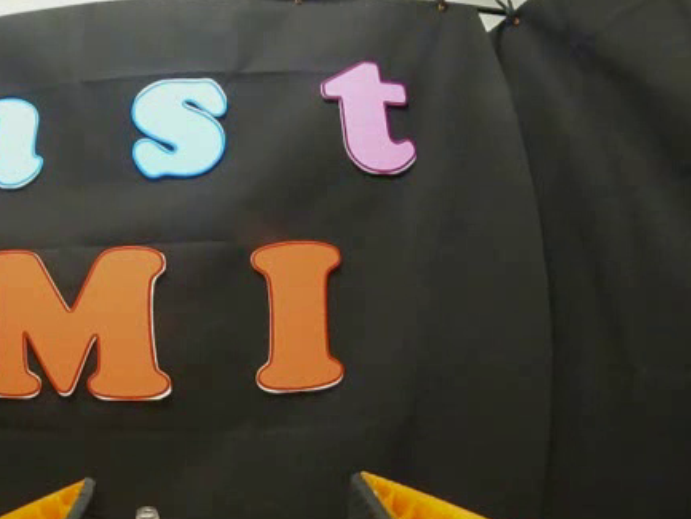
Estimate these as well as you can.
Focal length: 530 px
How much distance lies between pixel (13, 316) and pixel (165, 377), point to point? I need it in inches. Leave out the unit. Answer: 11.9
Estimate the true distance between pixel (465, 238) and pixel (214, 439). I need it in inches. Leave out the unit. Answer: 25.4
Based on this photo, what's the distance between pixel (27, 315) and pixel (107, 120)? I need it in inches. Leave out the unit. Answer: 18.3
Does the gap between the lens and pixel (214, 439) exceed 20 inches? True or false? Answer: True
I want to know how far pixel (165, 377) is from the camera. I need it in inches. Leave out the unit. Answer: 31.8
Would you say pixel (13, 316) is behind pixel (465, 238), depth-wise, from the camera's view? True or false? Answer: False
